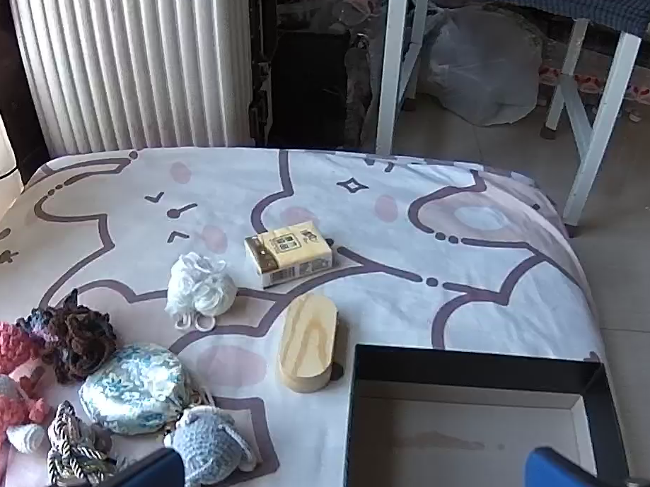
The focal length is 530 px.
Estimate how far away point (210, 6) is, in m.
0.55
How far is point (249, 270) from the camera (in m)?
0.53
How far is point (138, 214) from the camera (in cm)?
58.3
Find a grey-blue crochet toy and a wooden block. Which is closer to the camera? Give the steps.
Grey-blue crochet toy: at (208, 442), depth ≈ 34.9 cm
Wooden block: at (310, 318), depth ≈ 46.1 cm
Compare the depths: 34.9 < 46.1
Closer to the camera: grey-blue crochet toy
